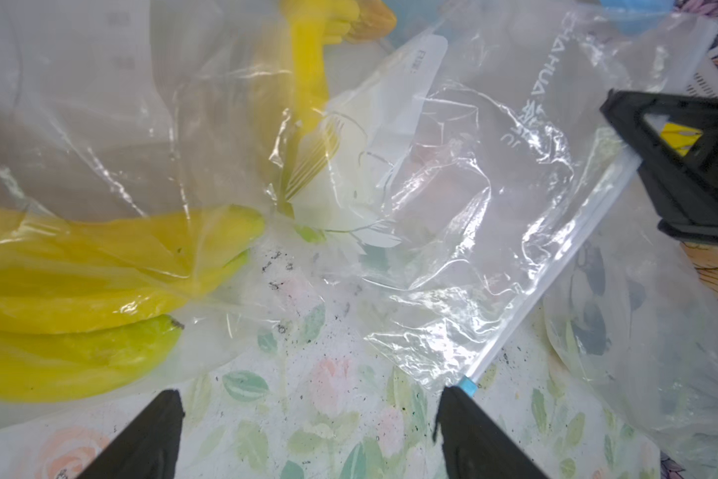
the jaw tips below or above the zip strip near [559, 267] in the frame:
below
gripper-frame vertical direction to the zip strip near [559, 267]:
down
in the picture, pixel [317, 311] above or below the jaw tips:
above
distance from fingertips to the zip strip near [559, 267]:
181 mm
